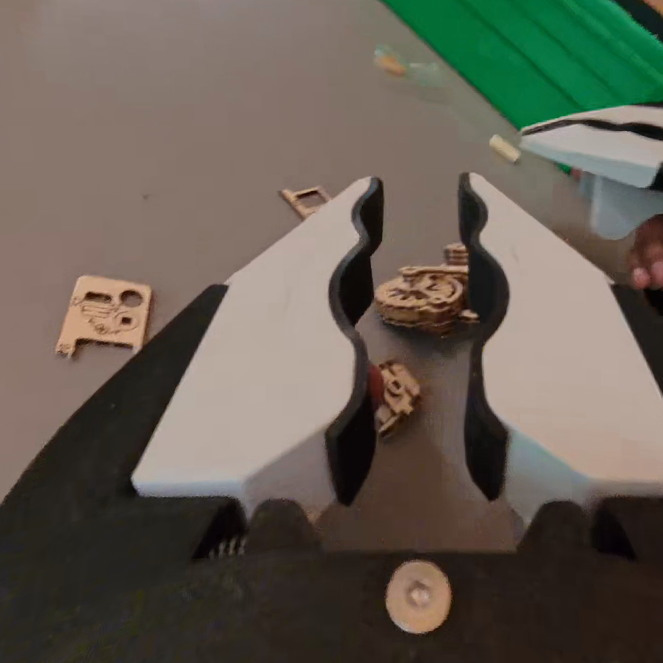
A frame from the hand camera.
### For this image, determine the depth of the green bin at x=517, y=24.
15.2 in

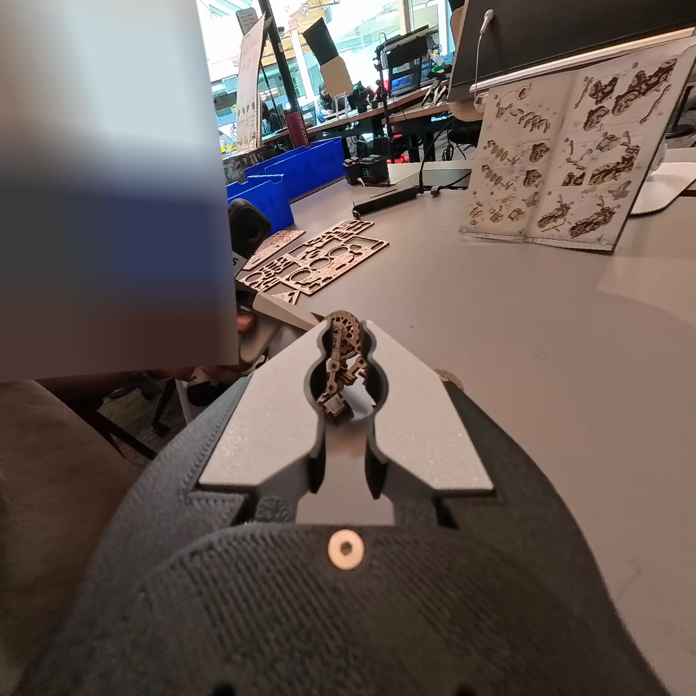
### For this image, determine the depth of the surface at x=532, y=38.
13.1 in

